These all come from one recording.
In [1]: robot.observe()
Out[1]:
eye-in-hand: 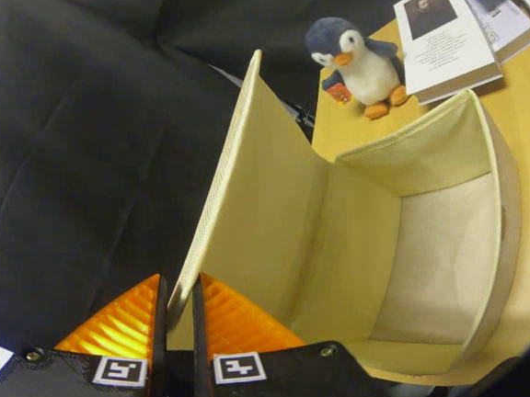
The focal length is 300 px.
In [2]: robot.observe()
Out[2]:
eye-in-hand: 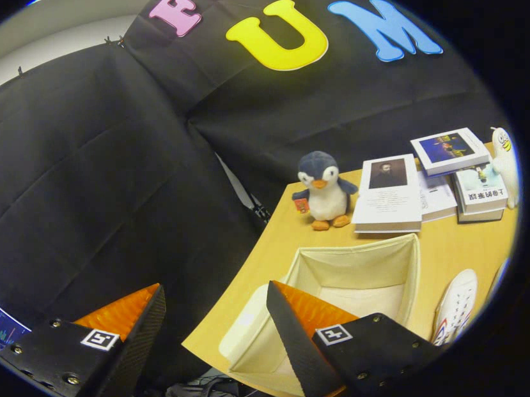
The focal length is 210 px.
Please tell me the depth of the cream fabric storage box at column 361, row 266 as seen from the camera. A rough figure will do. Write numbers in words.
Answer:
thirty-one centimetres
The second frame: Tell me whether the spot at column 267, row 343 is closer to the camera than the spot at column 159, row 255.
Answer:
yep
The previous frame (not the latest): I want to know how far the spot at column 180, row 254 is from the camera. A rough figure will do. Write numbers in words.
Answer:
eighty-six centimetres
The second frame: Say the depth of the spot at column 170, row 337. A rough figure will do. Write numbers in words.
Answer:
sixty-seven centimetres
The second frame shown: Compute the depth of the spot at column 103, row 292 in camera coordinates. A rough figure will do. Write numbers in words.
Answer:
fifty-one centimetres
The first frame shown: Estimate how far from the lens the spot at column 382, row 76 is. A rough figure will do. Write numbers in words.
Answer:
forty-eight centimetres
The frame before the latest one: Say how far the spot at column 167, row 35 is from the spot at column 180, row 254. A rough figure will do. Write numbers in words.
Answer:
eighty-four centimetres
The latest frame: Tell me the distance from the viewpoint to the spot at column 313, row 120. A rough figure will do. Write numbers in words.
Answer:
seventy-four centimetres
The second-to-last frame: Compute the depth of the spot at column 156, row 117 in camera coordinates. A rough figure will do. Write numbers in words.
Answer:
eighty-five centimetres
